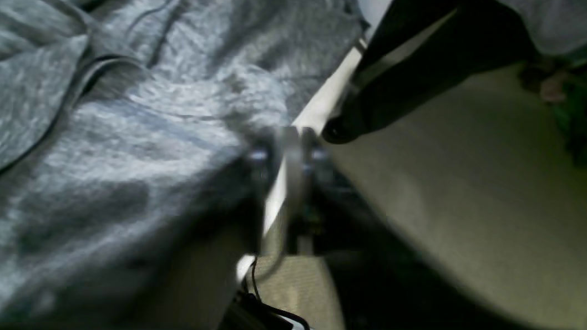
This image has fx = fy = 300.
Along the camera's viewing axis, the floor at (480,201) is 1.251 m out.
The range from the camera to point (479,173) is 1.285 m.
The range from the camera to the T-shirt at (92,134) is 0.143 m.
The actual distance between the floor at (480,201) and the T-shirt at (92,134) is close to 1.414 m.
A string stretched from point (8,247) to point (314,79) would measure 0.196 m.
Between point (34,252) and point (290,5), the distance is 0.218 m.
In camera coordinates, point (503,221) has a depth of 1.282 m.
